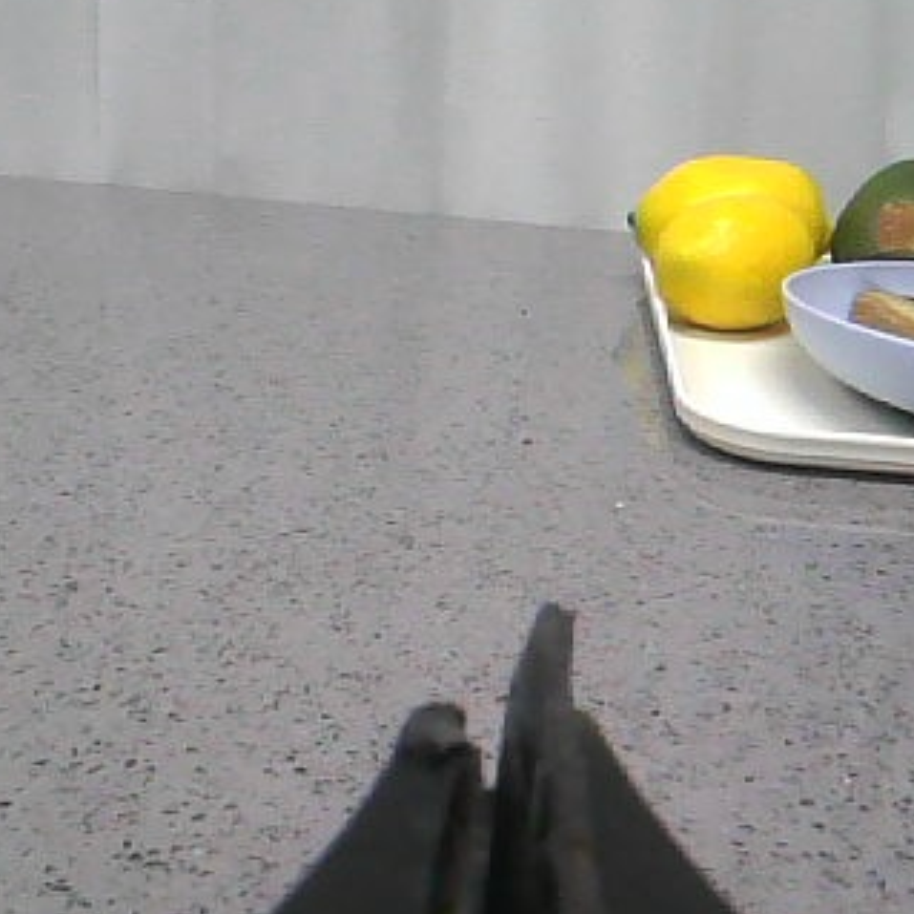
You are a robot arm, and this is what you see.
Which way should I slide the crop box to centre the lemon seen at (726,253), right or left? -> Right
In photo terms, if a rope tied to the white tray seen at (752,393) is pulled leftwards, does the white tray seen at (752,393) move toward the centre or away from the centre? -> Toward the centre
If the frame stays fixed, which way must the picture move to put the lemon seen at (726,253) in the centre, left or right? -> Left
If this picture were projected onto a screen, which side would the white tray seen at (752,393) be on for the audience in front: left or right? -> Right
